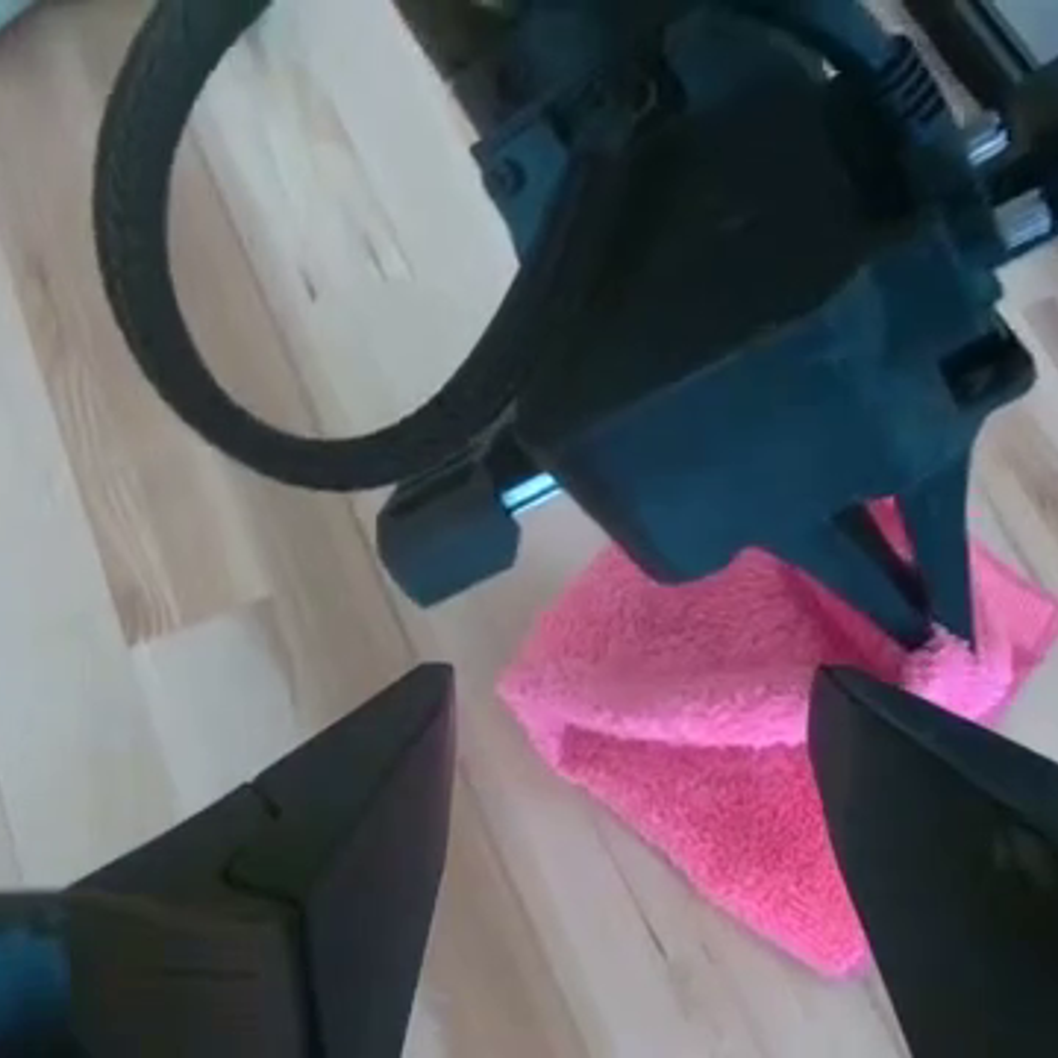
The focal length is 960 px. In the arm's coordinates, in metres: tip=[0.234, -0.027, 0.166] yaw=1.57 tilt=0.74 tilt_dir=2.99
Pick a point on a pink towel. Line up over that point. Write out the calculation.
Pink towel: at (706, 724)
Going straight down, the gripper lands at: (497, 826)
Gap right in the picture ≈ 0.048 m
Gap up in the picture ≈ 0.022 m
Picture right, in the arm's axes = (cos(yaw), sin(yaw)) = (cos(1.57), sin(1.57)) = (0.001, 1.000)
Picture up, in the arm's axes = (-sin(yaw), cos(yaw)) = (-1.000, 0.001)
Move = gap right × picture right + gap up × picture up = 0.048 × (0.001, 1.000) + 0.022 × (-1.000, 0.001) = (-0.022, 0.048) m
Goal = tip + move = (0.234, -0.027) + (-0.022, 0.048) = (0.212, 0.021) m
Length of the move = √((-0.022)² + 0.048²) = 0.053 m
Lined up before moving (within 0.02 m)? 0.053 ≥ 0.02, so no
